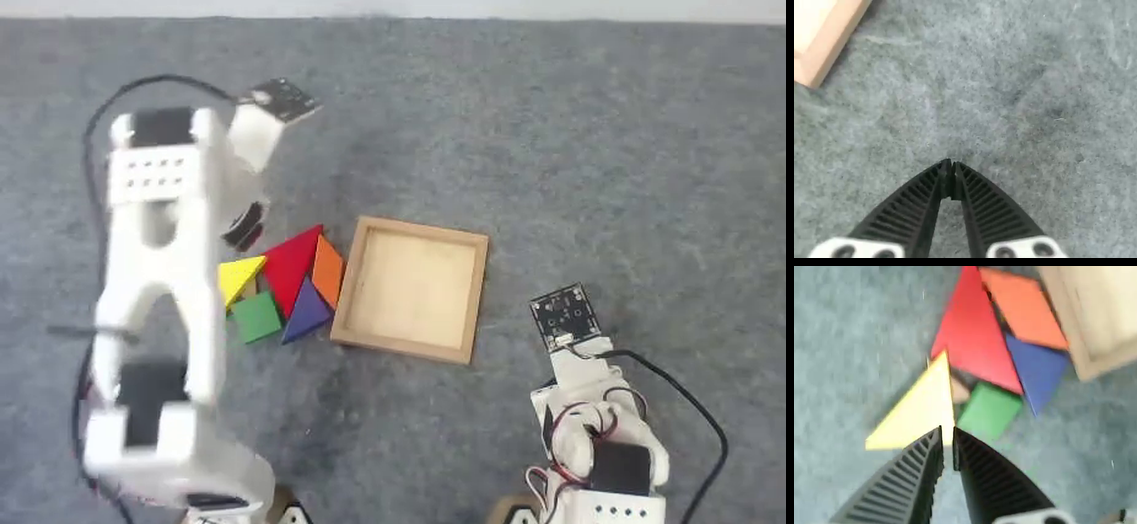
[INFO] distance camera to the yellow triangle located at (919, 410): 0.205 meters
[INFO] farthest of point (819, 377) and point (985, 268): point (819, 377)
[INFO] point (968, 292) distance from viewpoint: 0.178 meters
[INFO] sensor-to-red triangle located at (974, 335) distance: 0.189 meters
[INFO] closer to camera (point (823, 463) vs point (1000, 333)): point (1000, 333)
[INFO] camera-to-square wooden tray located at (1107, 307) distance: 0.181 meters
